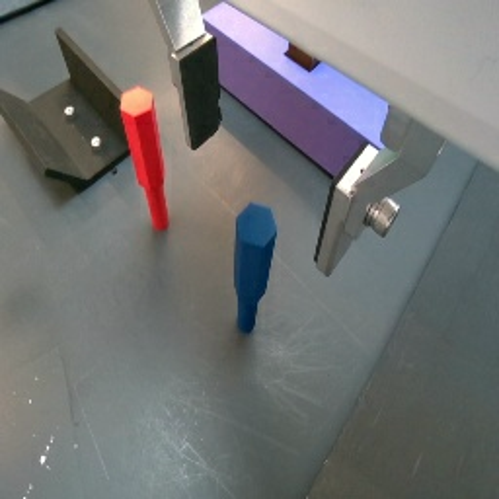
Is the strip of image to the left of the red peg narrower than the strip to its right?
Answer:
yes
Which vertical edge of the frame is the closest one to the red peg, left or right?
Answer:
left
